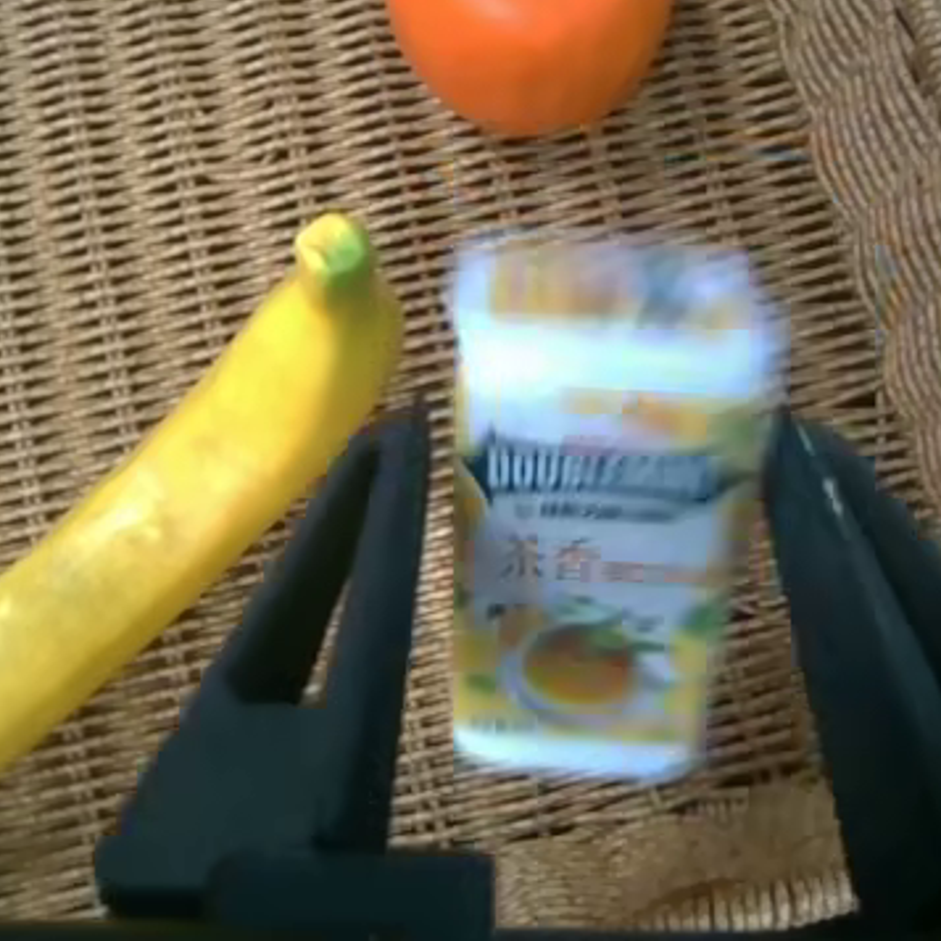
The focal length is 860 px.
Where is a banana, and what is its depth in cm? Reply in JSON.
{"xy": [64, 652], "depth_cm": 18.9}
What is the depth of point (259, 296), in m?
0.241
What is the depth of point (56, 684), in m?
0.190
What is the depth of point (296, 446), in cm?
19.4
